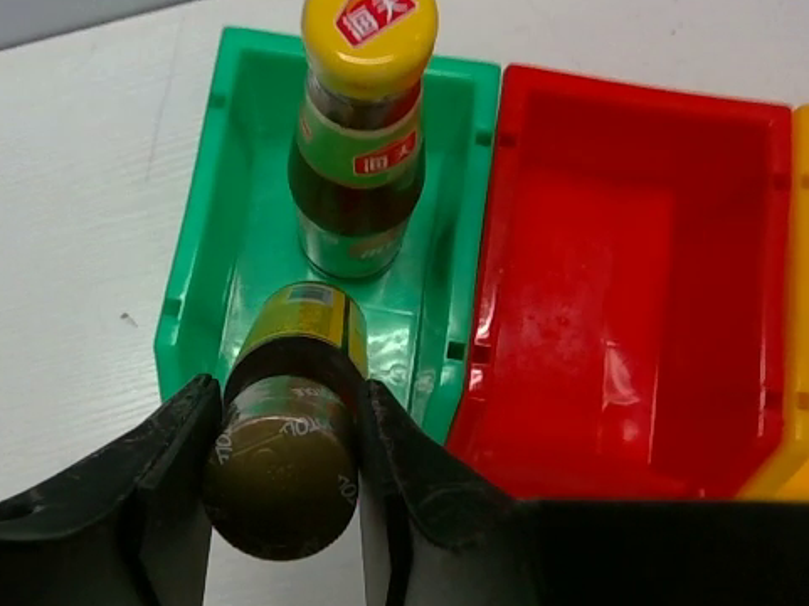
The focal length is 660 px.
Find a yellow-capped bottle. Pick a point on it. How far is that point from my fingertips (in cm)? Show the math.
Where the fingertips would meet: pixel (289, 392), depth ≈ 14.9 cm
Yellow-capped bottle: pixel (369, 26), depth ≈ 15.4 cm
Ahead = object depth - fingertip depth = 15.4 - 14.9 = 0.5 cm
Right of the fingertips ≈ 1.8 cm
Down from the fingertips ≈ -8.5 cm
Distance = sqrt(ahead^2 + right^2 + down^2) = sqrt(0.5^2 + 1.8^2 + (-8.5)^2) = 8.7 cm
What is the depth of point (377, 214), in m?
0.235
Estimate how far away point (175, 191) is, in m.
0.352
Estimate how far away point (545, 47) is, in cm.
36.0
